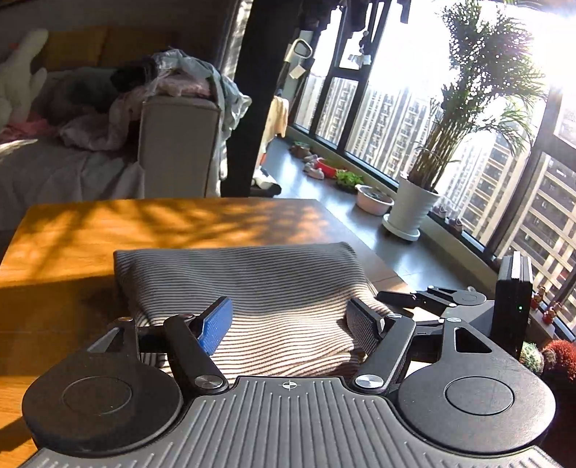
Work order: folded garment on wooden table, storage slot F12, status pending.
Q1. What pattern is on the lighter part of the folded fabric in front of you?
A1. Dark stripes

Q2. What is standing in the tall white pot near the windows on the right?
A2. A tall leafy green plant

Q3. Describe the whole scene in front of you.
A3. You are at a wooden table with a folded dark and striped piece of clothing lying on it, and your black grippers are in the foreground. Behind the table are a bed or sofa piled with clothes and fabric, and a bright windowed area with potted plants. Tall apartment buildings are visible outside.

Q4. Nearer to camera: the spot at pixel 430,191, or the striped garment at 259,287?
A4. The striped garment at 259,287.

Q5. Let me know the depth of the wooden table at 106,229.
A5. About 32.4 cm.

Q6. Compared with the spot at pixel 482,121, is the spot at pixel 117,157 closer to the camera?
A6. Yep.

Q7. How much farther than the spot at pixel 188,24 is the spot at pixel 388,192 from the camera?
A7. About 121.8 cm.

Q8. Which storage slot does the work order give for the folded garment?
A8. F12

